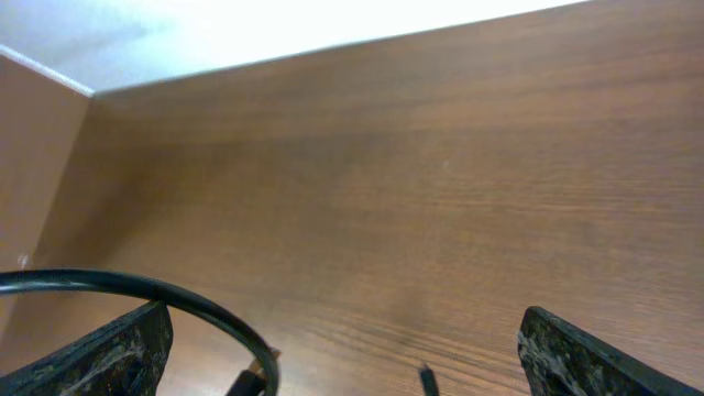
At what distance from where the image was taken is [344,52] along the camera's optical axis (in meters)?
0.539

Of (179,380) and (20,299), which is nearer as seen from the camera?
(179,380)

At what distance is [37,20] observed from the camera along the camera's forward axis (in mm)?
619

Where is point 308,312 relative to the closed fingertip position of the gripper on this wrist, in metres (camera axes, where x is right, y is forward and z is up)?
(-0.051, 0.351, -0.111)

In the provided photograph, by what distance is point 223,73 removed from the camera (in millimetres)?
663

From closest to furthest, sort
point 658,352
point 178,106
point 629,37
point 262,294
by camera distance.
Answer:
point 658,352 → point 629,37 → point 262,294 → point 178,106

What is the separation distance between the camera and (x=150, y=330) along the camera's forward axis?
0.275ft

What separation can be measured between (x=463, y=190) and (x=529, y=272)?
10.7cm

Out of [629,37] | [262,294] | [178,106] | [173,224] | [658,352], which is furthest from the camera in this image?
[178,106]

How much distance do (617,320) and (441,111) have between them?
10.91 inches

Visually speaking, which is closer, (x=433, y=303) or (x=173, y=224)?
(x=433, y=303)

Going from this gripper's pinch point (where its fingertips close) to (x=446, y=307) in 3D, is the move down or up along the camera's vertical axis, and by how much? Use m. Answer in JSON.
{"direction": "down", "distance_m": 0.082}

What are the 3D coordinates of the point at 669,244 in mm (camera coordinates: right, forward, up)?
(277, 306, -42)

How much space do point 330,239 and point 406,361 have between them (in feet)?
0.554

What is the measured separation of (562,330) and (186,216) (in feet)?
2.013

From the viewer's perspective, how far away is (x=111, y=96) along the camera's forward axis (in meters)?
0.842

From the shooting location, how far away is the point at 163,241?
611mm

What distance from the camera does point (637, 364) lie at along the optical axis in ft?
0.210

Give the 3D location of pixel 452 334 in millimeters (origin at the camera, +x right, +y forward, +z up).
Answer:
(106, 364, -142)

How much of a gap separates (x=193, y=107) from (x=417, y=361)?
590 millimetres

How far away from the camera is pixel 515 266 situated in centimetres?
35.5

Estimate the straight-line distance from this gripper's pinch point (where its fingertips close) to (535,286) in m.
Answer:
0.311

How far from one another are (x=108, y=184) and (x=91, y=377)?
2.685ft

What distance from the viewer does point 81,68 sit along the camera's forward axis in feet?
2.507

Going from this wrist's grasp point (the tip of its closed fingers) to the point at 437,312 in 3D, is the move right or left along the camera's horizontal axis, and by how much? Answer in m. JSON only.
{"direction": "right", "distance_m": 0.093}

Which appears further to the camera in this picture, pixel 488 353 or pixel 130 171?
pixel 130 171

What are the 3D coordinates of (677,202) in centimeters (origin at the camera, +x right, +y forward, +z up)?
(28.8, 31.1, -0.6)
